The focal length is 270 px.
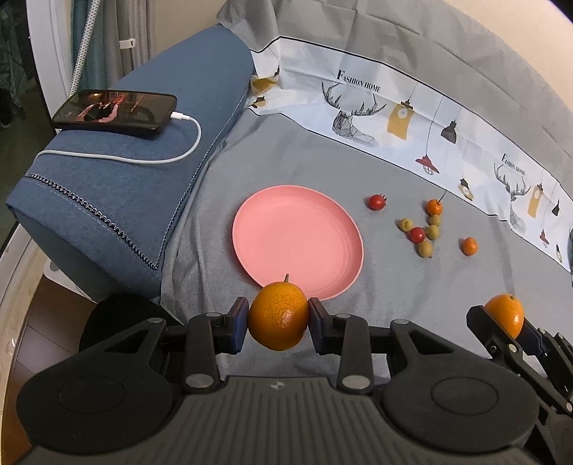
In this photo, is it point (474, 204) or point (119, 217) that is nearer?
point (119, 217)

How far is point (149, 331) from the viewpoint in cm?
8.4

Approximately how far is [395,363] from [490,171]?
0.87 metres

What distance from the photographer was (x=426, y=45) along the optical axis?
0.47m

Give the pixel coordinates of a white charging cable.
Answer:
[153, 161]

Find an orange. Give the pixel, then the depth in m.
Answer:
[278, 316], 0.131 m

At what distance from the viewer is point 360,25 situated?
0.48m

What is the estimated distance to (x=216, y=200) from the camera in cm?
39.1

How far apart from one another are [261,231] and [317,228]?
90 mm

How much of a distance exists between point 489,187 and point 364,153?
0.45m

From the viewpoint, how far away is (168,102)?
0.893ft

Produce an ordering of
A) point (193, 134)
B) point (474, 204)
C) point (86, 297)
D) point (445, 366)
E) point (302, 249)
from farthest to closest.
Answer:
point (86, 297), point (474, 204), point (302, 249), point (193, 134), point (445, 366)

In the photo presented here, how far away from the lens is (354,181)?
0.52 metres

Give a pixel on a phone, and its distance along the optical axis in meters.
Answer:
(114,112), 0.243 meters

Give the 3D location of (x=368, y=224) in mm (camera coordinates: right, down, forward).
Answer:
(160, -27, 462)

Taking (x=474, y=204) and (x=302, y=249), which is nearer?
(x=302, y=249)

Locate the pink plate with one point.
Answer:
(297, 235)

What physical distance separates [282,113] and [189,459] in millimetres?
636

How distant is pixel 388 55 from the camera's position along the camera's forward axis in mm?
520

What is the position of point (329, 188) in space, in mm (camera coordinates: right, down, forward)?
(94, -96, 491)

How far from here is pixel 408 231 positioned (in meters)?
0.47
